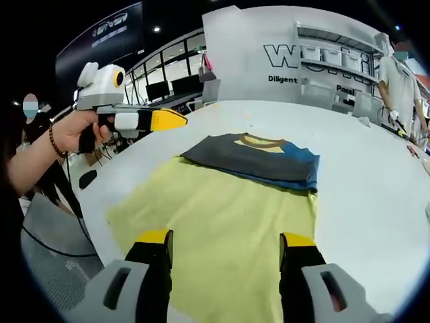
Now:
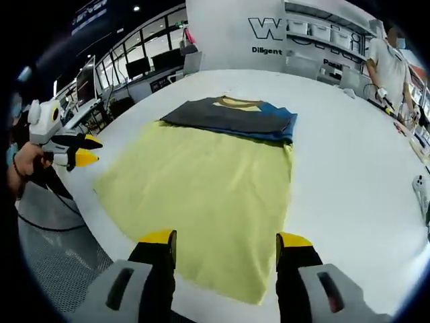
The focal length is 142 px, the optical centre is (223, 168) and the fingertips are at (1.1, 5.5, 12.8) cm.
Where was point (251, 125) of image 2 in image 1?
[275, 171]
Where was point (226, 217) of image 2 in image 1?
[247, 271]
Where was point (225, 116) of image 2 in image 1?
[248, 158]
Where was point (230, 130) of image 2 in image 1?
[254, 175]
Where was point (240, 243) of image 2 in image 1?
[260, 296]
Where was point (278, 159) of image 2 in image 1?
[302, 211]
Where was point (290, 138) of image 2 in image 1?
[315, 186]
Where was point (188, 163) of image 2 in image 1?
[209, 211]
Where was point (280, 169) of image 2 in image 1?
[304, 222]
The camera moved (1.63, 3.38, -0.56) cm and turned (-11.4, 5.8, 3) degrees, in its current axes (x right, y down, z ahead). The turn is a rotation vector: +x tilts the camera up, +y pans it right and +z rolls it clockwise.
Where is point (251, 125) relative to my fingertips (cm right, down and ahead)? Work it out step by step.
In image 1: (275, 171)
Lens distortion: too large to triangulate
Estimated depth ≈ 27.4 cm
Right of the camera ≈ 5.7 cm
Down from the camera ≈ -8.7 cm
Offset = (right, down, depth) - fingertips = (5.7, -8.7, 27.4) - (1.1, 5.5, 12.8) = (4.6, -14.2, 14.6) cm
Would closing now pinch that exact spot? no
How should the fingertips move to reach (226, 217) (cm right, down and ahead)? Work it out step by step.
In image 1: (247, 271)
Lens distortion: too large to triangulate
Estimated depth ≈ 16.2 cm
Right of the camera = (x - centre x) × depth / focal length = (226 - 223) × 16.2 / 142 = 0.3 cm
Down from the camera = (y - centre y) × depth / focal length = (217 - 168) × 16.2 / 142 = 5.6 cm
Offset = (right, down, depth) - fingertips = (0.3, 5.6, 16.2) - (1.1, 5.5, 12.8) = (-0.8, 0.1, 3.4) cm
Would closing now pinch that exact spot? no
